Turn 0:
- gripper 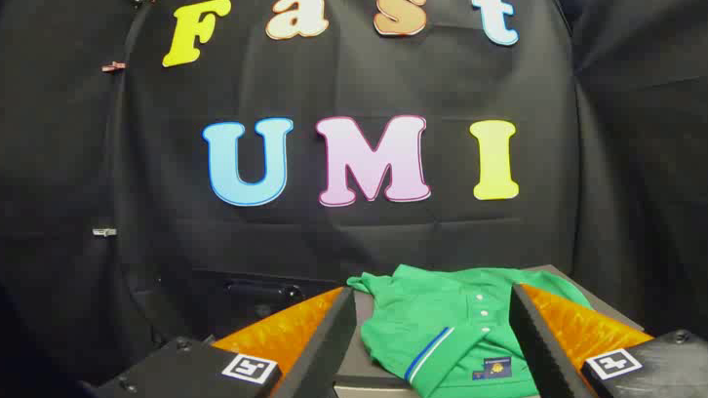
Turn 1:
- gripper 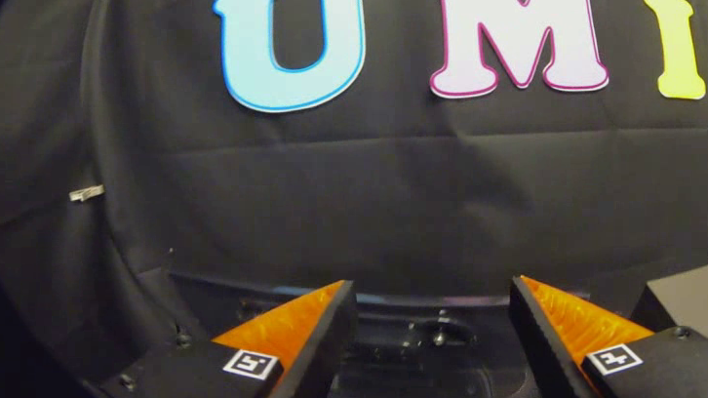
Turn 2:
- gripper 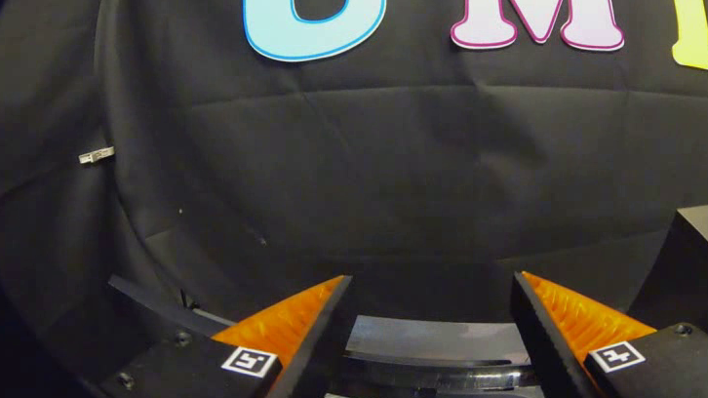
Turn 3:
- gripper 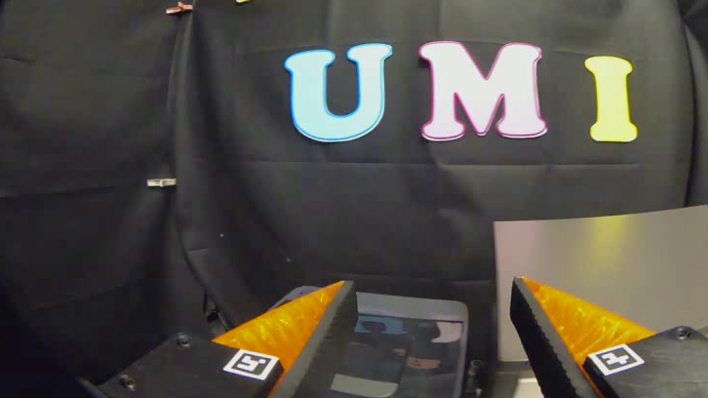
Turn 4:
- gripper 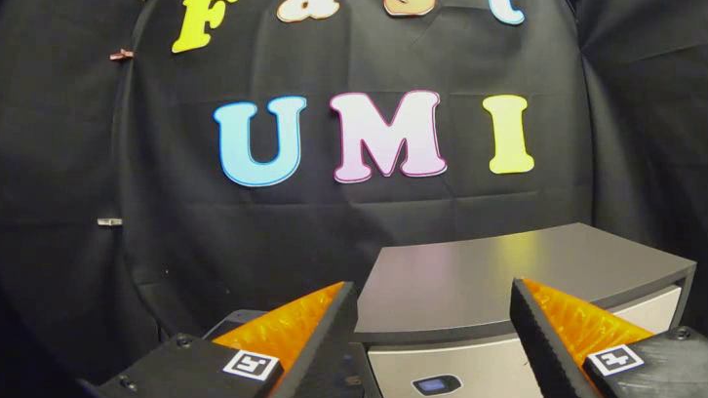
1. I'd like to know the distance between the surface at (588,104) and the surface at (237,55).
~1254 mm.
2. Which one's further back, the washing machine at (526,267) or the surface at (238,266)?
The surface at (238,266).
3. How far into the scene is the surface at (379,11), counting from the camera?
~924 mm.
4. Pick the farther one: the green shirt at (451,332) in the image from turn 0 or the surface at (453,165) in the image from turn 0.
The surface at (453,165) in the image from turn 0.
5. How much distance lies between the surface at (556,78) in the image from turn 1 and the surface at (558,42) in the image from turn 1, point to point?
~77 mm.
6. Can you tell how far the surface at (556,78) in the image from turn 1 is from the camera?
~422 mm.
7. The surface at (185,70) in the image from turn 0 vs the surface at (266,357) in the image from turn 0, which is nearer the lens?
The surface at (266,357) in the image from turn 0.
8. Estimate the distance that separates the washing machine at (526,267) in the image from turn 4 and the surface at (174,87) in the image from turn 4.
~1235 mm.
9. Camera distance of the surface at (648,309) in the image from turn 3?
~154 mm.
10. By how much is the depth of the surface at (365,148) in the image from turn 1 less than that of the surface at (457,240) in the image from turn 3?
299 mm.
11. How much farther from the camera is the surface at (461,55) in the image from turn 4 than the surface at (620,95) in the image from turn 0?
248 mm.
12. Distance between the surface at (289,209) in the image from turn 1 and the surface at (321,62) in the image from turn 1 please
~309 mm.
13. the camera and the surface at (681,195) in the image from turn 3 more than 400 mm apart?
Yes.
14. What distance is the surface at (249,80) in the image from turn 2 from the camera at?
~554 mm.
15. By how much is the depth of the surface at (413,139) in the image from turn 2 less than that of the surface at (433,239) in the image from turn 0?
437 mm.
